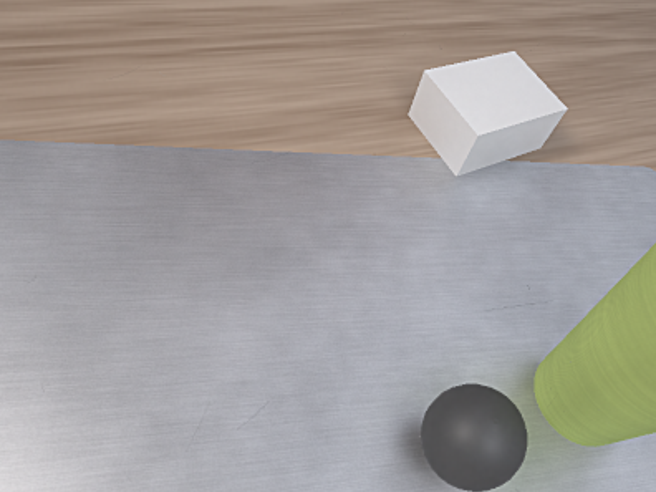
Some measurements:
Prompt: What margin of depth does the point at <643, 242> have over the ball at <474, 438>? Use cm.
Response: 12.2

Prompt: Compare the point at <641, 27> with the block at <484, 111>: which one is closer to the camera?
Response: block at <484, 111>

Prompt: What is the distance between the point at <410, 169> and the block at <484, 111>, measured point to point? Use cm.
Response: 4.9

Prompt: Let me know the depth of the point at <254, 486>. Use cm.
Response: 18.4

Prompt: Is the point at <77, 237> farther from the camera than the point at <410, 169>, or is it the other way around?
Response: point at <410, 169>

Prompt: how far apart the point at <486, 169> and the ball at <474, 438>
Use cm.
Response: 17.8

